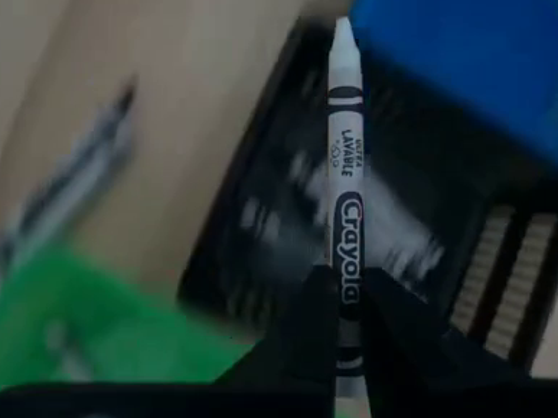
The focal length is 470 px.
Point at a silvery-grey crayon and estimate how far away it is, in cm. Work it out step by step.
Pixel: (345, 75)
Opposite edges: (345, 18), (345, 395)
Size in the image = 395 - 18 = 377 px
True size ≈ 9.0 cm
Distance = focal length · true size / size in the image = 470 · 9.0 / 377 = 11.2 cm
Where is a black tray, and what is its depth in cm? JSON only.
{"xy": [492, 203], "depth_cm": 24.5}
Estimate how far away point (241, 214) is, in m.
0.208
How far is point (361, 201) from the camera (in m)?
0.109
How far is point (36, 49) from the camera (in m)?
0.183
